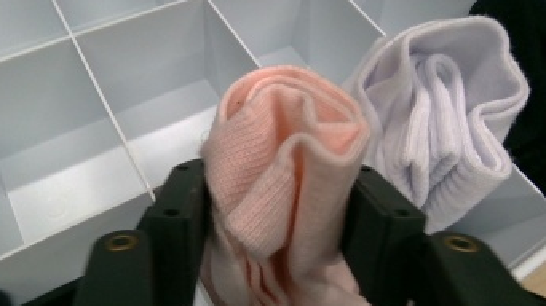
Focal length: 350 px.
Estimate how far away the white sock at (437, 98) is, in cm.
10.9
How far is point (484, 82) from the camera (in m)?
0.12
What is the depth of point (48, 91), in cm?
15.7
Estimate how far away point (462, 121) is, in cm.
11.2
